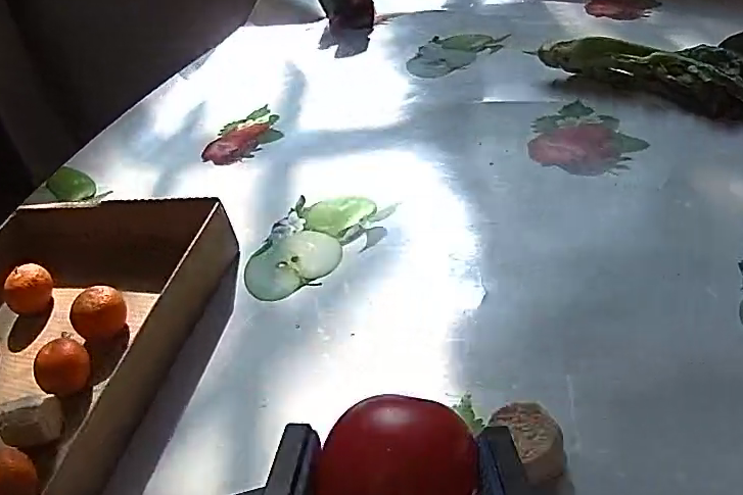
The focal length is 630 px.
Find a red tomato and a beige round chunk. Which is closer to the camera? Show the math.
Red tomato: at (397, 469), depth ≈ 10.2 cm
Beige round chunk: at (539, 438), depth ≈ 20.8 cm
Compare the depths: 10.2 < 20.8
Closer to the camera: red tomato
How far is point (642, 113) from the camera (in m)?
0.38
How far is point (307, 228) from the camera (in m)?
0.37
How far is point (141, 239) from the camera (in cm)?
38.4
